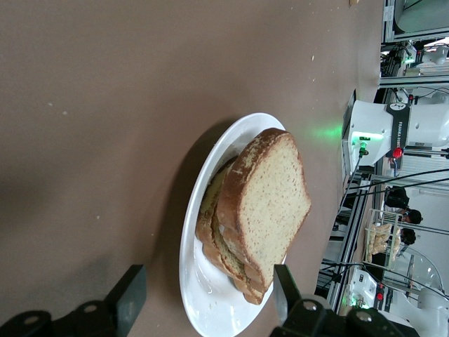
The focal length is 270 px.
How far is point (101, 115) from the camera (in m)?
0.161
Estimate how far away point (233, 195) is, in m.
0.202
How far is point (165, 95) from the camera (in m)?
0.201
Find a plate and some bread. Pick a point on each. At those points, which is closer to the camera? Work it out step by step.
Plate: pixel (219, 312), depth ≈ 26.2 cm
Bread: pixel (264, 200), depth ≈ 22.6 cm
Depths: 22.6 < 26.2
Closer: bread
